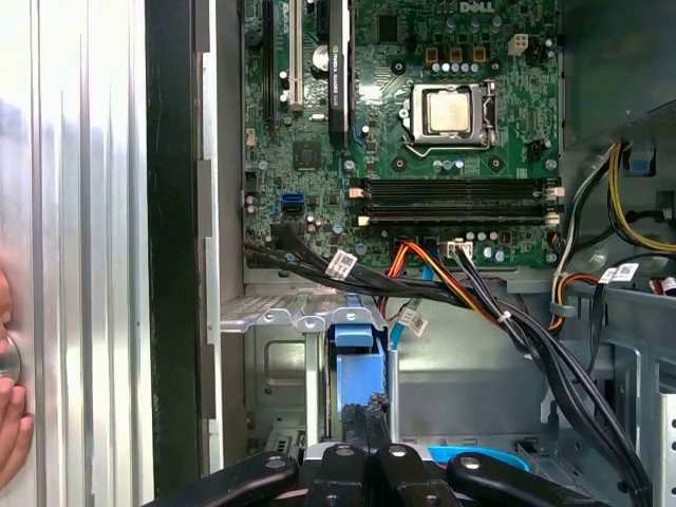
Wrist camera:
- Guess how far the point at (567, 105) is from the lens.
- 32.6 cm.
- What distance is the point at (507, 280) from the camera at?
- 33.0 cm.
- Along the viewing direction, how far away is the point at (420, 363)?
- 34.3 cm.
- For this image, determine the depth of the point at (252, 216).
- 31.9 cm.
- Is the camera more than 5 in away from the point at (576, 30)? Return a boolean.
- True
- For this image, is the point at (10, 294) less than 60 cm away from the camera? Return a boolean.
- True
